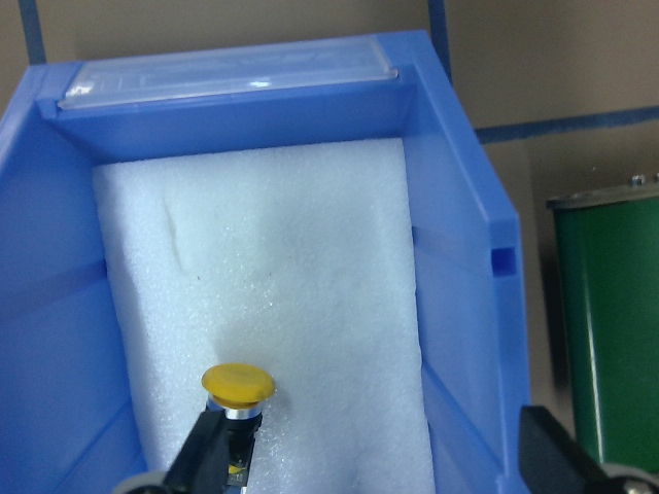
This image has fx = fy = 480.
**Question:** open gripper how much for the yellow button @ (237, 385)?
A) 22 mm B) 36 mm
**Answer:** B)

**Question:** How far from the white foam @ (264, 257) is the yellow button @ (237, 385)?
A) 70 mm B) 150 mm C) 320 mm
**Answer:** A)

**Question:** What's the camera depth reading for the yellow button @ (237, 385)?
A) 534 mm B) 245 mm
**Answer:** B)

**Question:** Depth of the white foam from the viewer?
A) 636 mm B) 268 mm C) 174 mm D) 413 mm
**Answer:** B)

